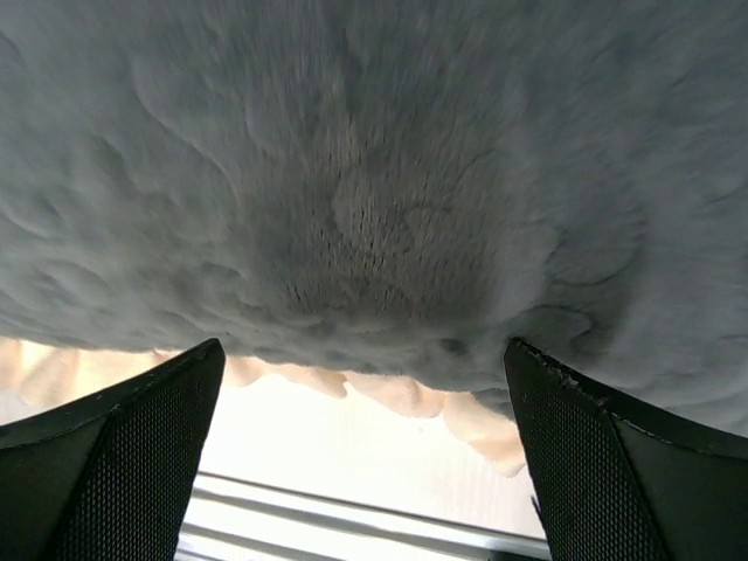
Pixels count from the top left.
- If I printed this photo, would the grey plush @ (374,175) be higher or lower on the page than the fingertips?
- Higher.
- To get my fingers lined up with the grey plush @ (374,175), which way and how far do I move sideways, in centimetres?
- 0.4 centimeters to the right.
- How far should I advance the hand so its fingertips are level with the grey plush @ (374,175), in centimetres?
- 1.4 centimeters.
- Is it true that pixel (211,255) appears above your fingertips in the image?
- Yes.
